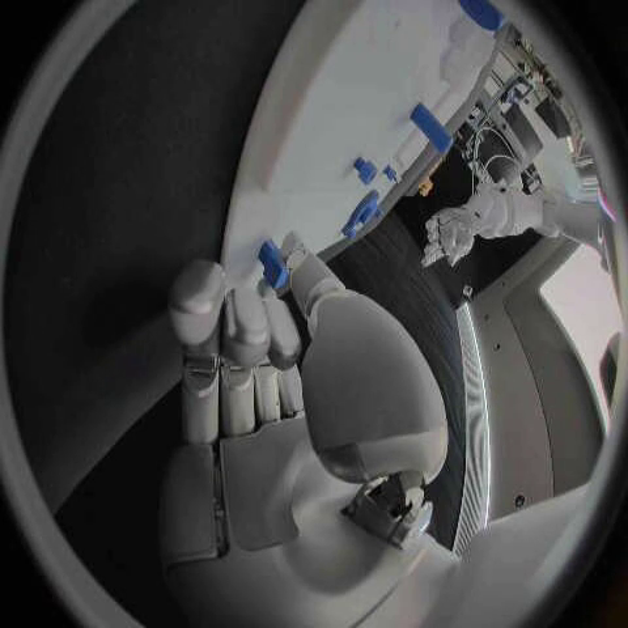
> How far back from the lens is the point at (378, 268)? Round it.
About 125 centimeters.
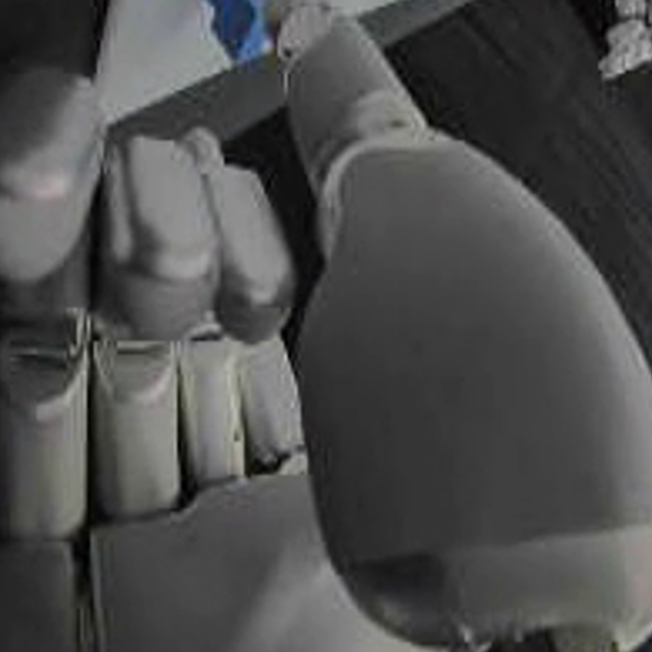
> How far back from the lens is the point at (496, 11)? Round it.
About 143 centimeters.
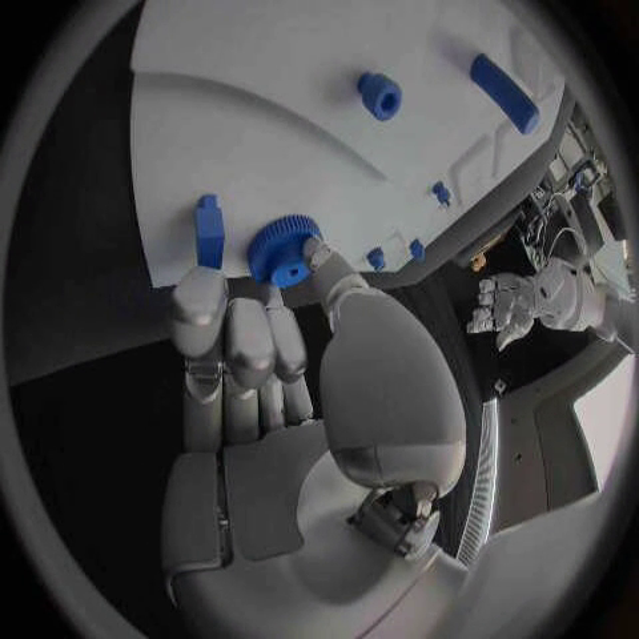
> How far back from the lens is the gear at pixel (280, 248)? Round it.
About 12 centimeters.
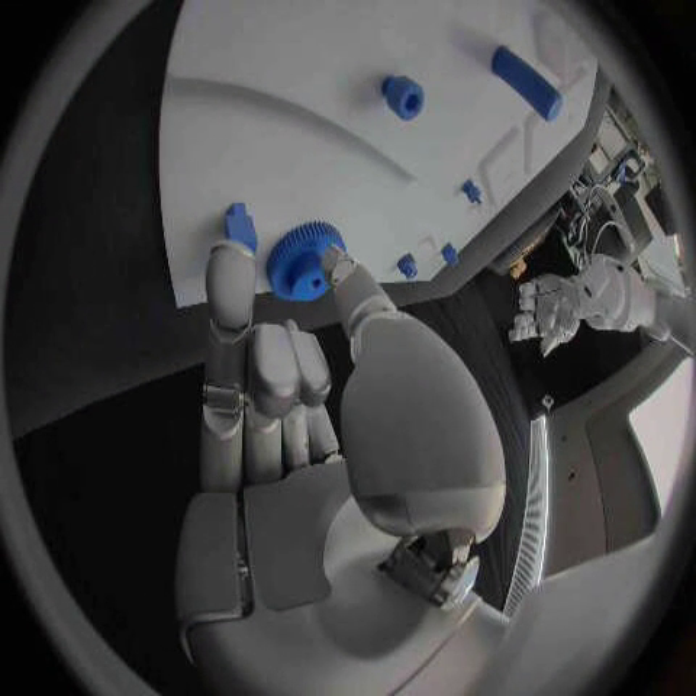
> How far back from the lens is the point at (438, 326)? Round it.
About 114 centimeters.
